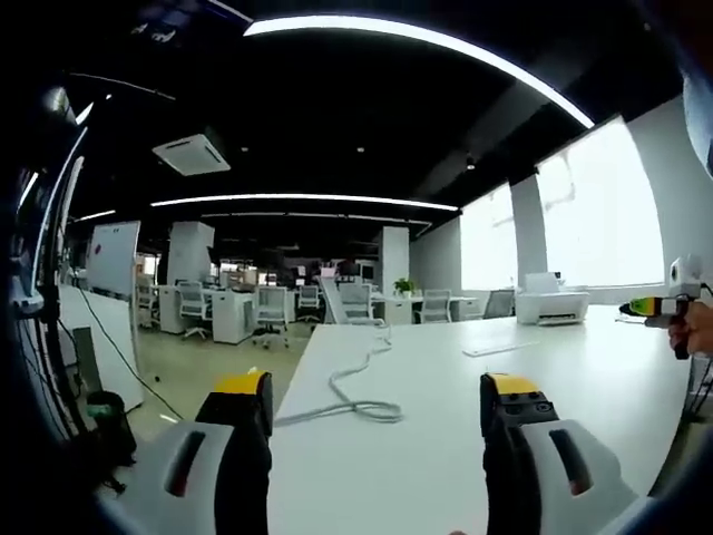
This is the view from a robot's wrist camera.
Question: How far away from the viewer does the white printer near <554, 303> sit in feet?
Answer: 3.0

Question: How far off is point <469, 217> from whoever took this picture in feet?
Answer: 14.7

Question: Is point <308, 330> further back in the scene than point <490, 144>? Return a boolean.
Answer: True

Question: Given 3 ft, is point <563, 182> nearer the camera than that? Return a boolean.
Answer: False

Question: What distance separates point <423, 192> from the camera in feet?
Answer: 13.7

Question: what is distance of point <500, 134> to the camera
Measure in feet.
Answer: 7.3

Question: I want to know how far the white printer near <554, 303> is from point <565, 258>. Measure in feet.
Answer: 6.5

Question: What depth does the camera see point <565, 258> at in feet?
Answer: 7.1

